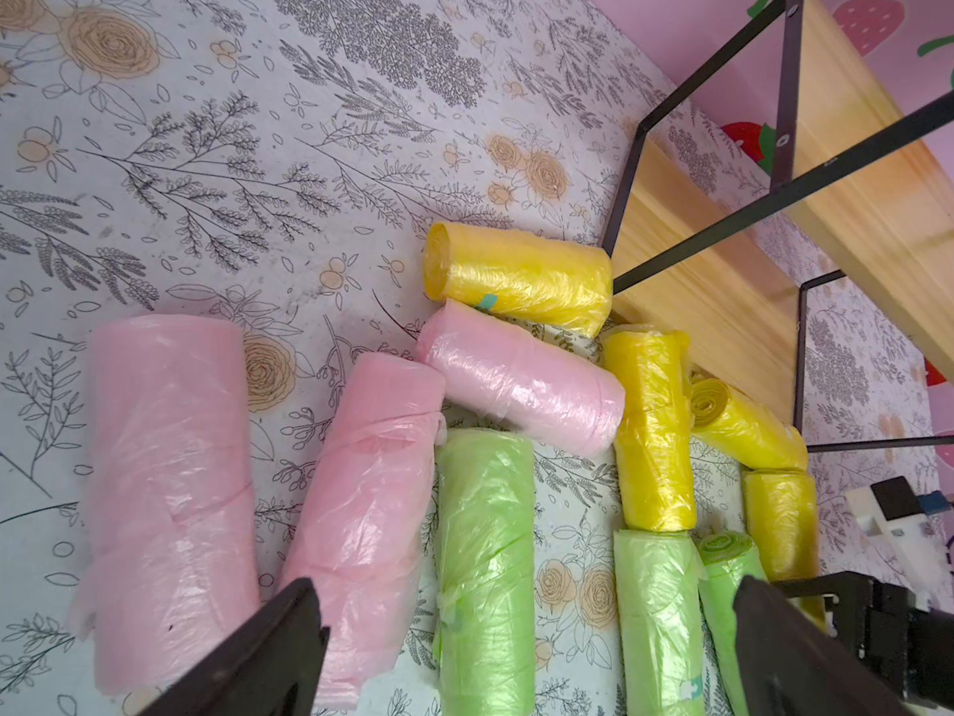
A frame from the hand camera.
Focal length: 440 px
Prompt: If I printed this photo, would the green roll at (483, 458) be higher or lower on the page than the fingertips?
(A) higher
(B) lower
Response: (A) higher

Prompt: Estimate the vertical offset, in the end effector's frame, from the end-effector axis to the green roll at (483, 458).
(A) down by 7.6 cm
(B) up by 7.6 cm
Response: (A) down by 7.6 cm

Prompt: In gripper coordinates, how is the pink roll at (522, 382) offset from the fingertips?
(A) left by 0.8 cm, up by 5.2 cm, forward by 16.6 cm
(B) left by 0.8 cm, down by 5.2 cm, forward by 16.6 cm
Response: (B) left by 0.8 cm, down by 5.2 cm, forward by 16.6 cm

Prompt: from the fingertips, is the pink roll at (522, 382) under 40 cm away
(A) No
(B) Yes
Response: (B) Yes

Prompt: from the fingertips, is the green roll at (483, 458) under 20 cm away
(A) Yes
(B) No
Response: (A) Yes

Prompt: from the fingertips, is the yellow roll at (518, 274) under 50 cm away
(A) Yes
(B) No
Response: (A) Yes

